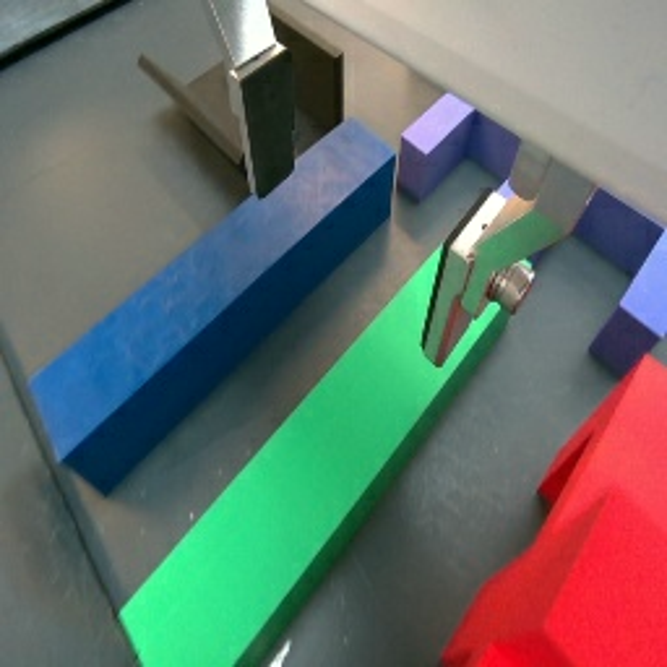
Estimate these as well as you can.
Operator: depth of point <355, 441>
Options: 160 mm | 100 mm
Robot: 160 mm
Operator: Work out which of point <113, 230> and point <480, 551> is closer to the camera.
Options: point <480, 551> | point <113, 230>
Robot: point <480, 551>
Operator: Let me know the depth of point <225, 579>.
Options: 217 mm | 91 mm | 59 mm | 141 mm
Robot: 141 mm
Operator: Quick one: point <53, 600> or point <467, 397>, which is farther out from the camera?
Options: point <53, 600> | point <467, 397>
Robot: point <467, 397>
Operator: quick q: point <259, 431> under 86 mm from the cam?
Options: Yes | No
Robot: No
Operator: In the actual world, point <259, 431> is how far from point <480, 551>?
Options: 161 mm | 110 mm
Robot: 110 mm
Operator: how far away is point <467, 397> from point <53, 600>
Options: 92 mm | 193 mm
Robot: 193 mm
